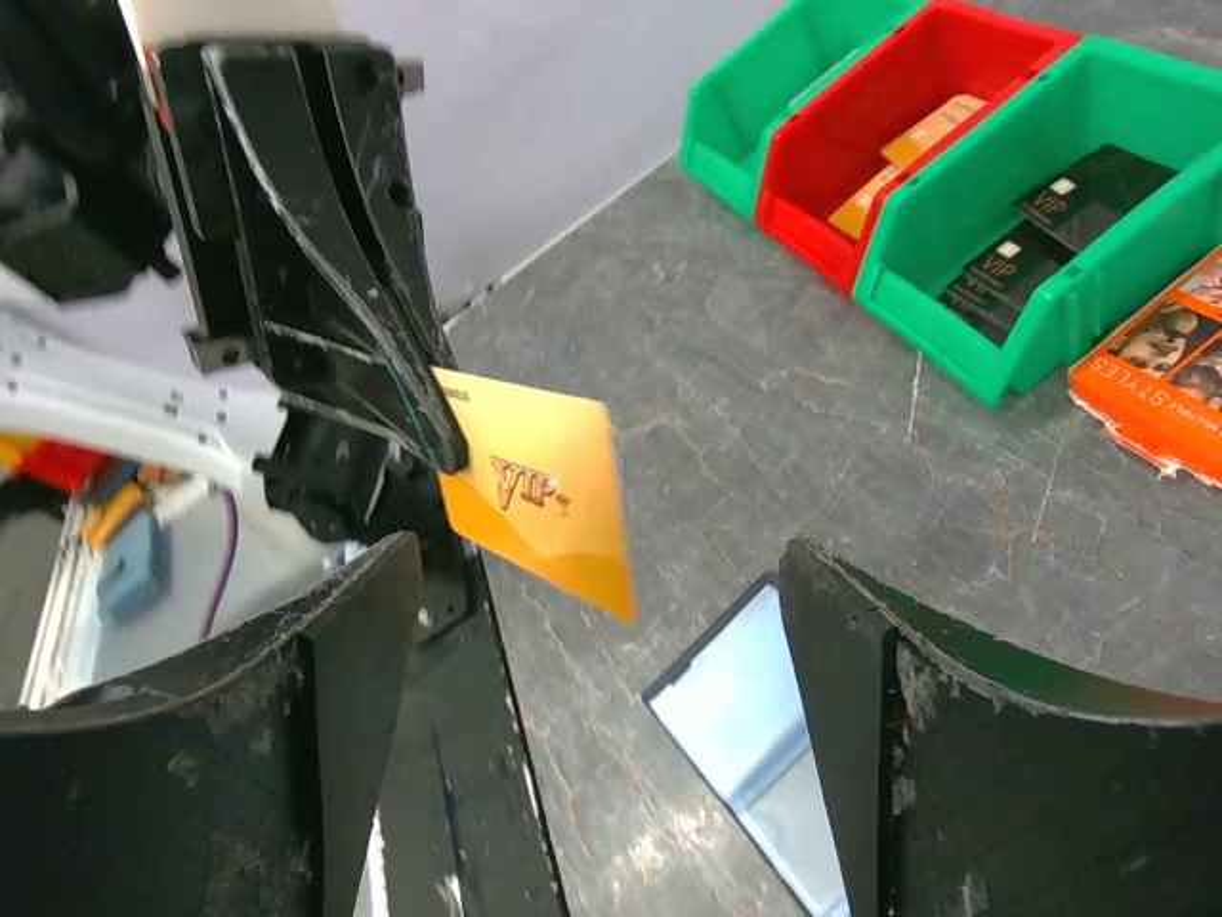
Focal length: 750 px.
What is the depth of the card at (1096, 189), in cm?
40.3
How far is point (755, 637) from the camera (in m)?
0.411
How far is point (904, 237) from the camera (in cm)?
43.5
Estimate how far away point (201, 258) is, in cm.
22.3
